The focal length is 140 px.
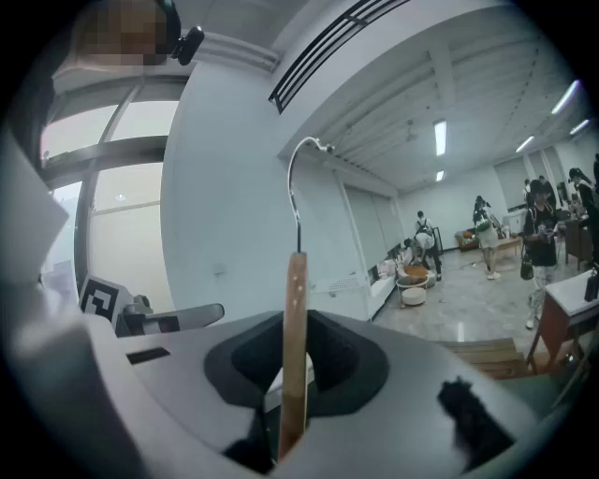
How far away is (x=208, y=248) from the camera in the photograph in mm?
958

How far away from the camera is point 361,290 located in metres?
0.673

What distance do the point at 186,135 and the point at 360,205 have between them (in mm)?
3202

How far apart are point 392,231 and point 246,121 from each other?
188.35 inches

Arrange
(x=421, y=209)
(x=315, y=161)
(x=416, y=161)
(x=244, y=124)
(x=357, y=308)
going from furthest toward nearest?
(x=421, y=209) > (x=416, y=161) > (x=315, y=161) > (x=244, y=124) > (x=357, y=308)

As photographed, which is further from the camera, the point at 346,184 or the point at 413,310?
the point at 346,184

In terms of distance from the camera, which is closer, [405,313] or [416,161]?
[405,313]

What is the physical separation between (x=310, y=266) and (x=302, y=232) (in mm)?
379

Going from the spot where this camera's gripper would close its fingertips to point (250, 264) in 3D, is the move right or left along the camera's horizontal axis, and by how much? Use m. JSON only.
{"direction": "left", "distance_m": 0.432}

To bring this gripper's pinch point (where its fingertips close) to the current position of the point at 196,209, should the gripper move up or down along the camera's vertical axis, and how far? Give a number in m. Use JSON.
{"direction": "up", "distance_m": 0.293}

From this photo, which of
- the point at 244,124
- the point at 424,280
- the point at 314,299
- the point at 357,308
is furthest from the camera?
the point at 424,280

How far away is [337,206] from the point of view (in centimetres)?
210.5

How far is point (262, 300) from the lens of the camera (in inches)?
44.61

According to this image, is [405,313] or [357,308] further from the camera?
[405,313]

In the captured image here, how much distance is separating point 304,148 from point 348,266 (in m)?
1.763

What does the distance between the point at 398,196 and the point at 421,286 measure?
3.966m

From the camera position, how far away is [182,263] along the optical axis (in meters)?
0.820

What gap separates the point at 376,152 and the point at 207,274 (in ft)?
10.228

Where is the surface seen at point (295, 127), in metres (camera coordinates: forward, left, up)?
(1.232, 0.075, 1.154)

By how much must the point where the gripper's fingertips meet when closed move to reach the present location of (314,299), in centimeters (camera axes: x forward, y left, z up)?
(68.3, -7.9, -30.0)

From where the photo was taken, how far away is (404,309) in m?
2.103

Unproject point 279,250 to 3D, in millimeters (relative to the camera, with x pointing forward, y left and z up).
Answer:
(1340, 222, -102)

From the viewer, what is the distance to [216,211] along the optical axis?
104.3 centimetres

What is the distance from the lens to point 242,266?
1100 mm

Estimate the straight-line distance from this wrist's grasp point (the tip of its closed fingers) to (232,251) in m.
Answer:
1.117

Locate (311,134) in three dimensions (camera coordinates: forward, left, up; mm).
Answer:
(1308, -92, 1129)

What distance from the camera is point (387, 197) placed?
4.713 meters
